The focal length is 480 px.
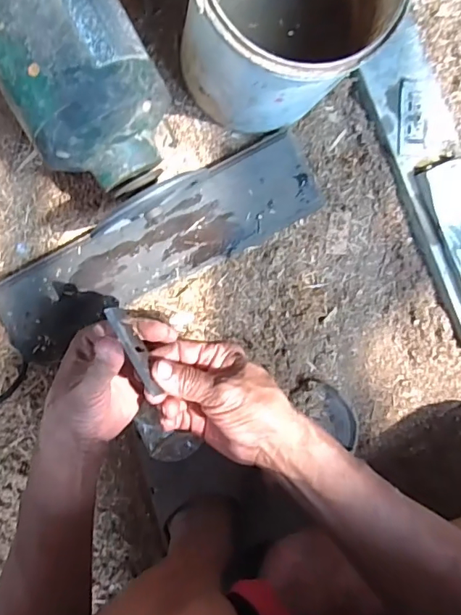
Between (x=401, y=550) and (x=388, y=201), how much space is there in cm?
36.7

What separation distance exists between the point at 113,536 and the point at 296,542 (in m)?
0.23

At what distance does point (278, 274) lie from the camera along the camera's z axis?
1.858 ft

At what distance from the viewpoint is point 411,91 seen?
546 mm

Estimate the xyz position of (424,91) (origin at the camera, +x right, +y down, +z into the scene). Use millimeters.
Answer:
(216, -244, 546)

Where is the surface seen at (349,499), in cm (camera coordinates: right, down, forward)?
(8.9, 14.5, 38.5)

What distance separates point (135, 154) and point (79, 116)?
0.06 m

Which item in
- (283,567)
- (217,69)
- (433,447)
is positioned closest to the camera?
(217,69)

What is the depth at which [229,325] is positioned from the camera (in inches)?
22.55

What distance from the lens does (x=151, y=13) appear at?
51.7cm

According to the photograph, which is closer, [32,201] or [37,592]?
[37,592]

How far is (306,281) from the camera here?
575mm

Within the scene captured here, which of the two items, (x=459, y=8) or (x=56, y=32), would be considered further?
(x=459, y=8)

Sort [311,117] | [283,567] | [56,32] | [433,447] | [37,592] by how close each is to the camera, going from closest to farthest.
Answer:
[56,32] → [37,592] → [283,567] → [311,117] → [433,447]

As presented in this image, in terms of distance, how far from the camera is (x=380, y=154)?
0.56m

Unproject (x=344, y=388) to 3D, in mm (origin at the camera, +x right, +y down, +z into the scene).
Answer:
(137, 97, 610)

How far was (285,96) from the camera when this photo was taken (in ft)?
1.44

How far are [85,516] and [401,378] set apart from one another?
1.311 feet

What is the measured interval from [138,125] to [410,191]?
33.0 centimetres

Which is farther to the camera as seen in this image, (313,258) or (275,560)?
(313,258)

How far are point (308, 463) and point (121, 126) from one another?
30.8 cm

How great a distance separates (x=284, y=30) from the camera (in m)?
0.48

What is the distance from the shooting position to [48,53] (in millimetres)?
347
